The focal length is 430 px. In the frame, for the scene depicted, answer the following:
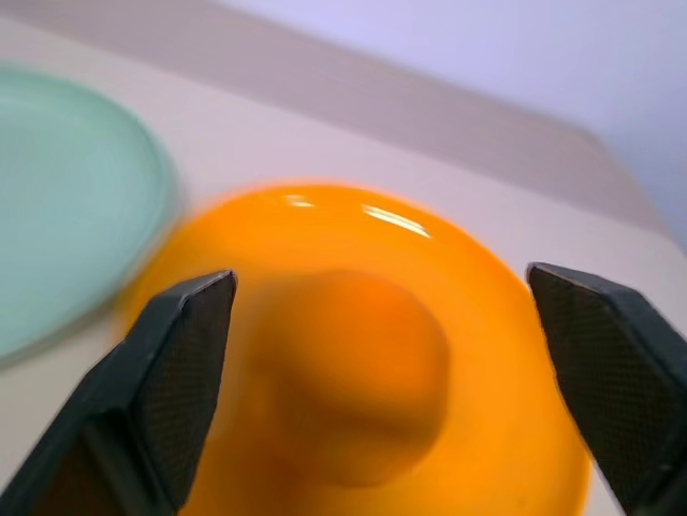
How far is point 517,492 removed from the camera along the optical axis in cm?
15.6

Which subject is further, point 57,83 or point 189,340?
point 57,83

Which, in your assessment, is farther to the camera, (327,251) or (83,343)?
(327,251)

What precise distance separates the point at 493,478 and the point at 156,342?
14.5 centimetres

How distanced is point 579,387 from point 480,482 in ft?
0.315

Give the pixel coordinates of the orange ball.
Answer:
(354, 376)

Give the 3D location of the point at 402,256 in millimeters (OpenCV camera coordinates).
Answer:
(37, -1, 245)

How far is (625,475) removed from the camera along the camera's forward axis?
68 mm

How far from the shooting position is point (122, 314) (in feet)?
0.543

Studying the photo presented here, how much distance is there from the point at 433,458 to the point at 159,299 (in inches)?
4.86

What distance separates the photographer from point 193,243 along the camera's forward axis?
19.6 centimetres

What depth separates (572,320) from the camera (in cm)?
8.2

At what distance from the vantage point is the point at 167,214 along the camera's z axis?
0.673ft

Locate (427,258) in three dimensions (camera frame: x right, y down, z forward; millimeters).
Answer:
(52, 1, 246)

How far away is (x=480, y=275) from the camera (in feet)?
0.780

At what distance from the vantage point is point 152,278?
6.86 inches

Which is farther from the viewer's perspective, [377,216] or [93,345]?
[377,216]

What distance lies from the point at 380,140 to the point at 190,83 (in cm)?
15.4
